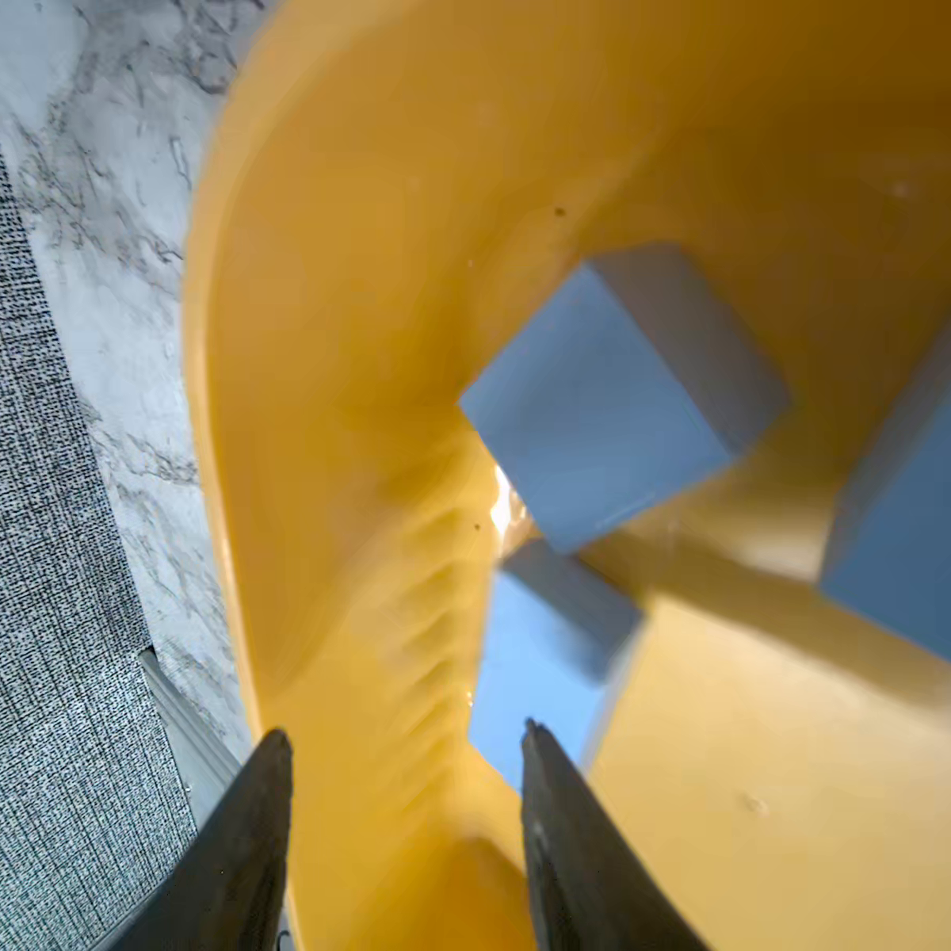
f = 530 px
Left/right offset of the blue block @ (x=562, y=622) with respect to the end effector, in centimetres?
3.0 cm right

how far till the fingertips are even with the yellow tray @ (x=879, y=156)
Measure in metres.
0.013 m

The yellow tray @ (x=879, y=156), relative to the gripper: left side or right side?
Right

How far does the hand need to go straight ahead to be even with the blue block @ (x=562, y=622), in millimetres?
18 mm

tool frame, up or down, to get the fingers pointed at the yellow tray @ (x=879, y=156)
Up

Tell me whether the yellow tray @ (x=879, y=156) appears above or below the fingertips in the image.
Above

